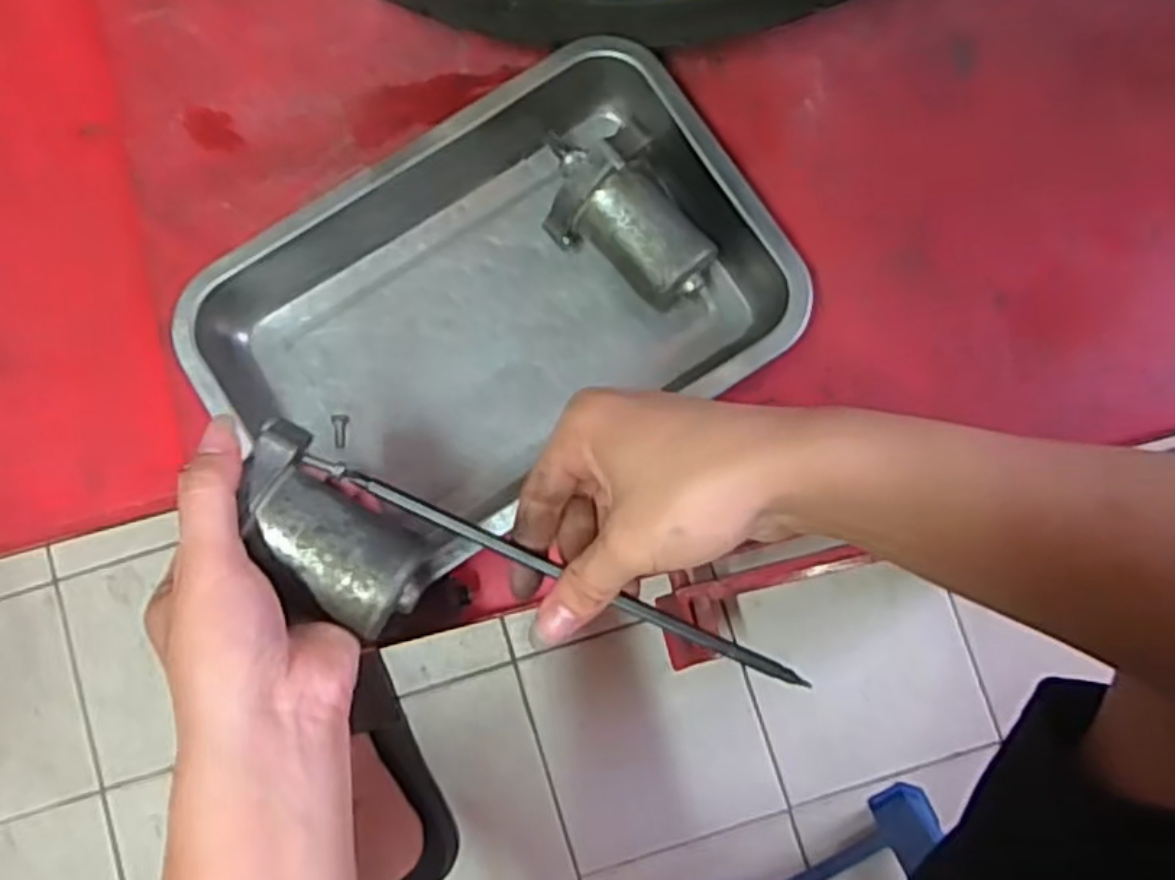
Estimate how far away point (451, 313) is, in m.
0.48
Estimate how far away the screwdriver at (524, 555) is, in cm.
37.5
